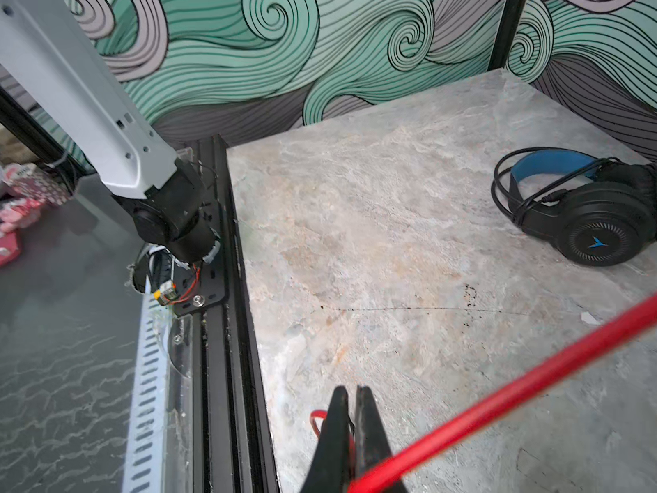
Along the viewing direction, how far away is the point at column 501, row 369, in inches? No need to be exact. 12 in
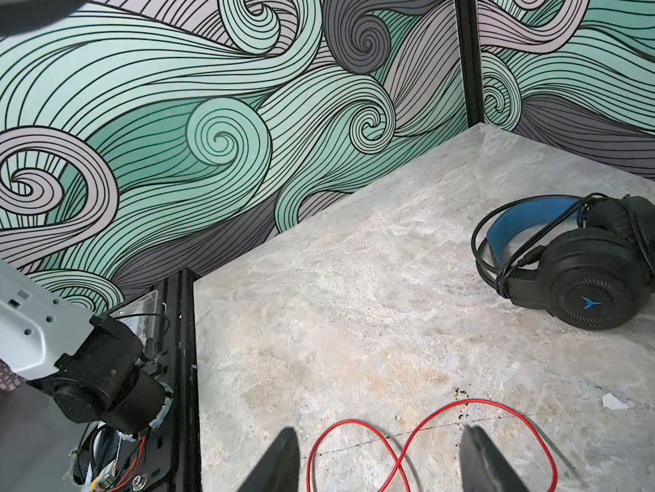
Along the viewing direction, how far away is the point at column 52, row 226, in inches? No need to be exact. 26 in
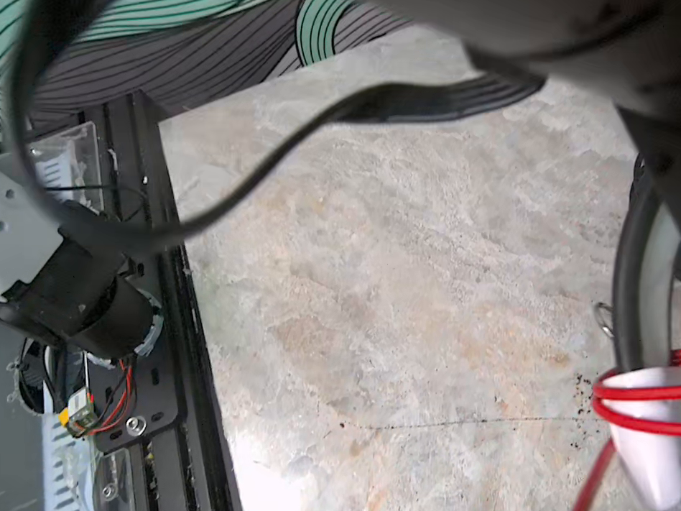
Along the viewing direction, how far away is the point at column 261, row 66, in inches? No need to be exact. 27 in
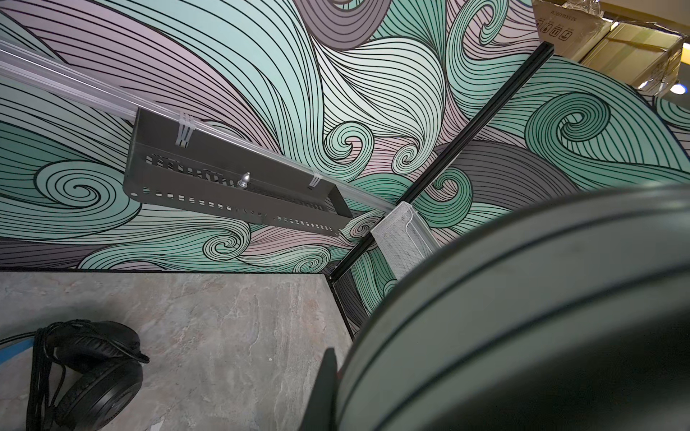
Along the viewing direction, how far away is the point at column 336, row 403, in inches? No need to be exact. 3 in
